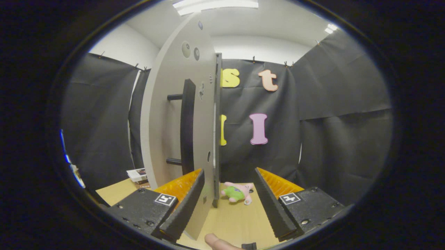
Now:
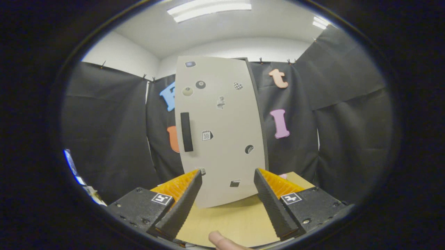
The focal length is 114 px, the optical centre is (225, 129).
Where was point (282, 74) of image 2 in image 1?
[273, 76]
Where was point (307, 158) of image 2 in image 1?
[282, 170]
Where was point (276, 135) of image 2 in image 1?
[252, 141]
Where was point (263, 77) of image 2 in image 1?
[250, 77]
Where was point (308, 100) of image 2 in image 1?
[298, 108]
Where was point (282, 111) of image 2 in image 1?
[264, 116]
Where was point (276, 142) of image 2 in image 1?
[251, 149]
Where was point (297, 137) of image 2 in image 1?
[276, 146]
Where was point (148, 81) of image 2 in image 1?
[139, 70]
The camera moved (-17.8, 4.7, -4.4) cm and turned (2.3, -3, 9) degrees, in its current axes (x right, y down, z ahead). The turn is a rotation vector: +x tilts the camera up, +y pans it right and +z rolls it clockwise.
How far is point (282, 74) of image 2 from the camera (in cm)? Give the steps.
In image 1: (273, 76)
Lens distortion: too large to triangulate
Estimated depth ≈ 100.2 cm
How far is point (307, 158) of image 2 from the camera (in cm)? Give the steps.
In image 1: (282, 170)
Lens distortion: too large to triangulate
Estimated depth ≈ 91.0 cm
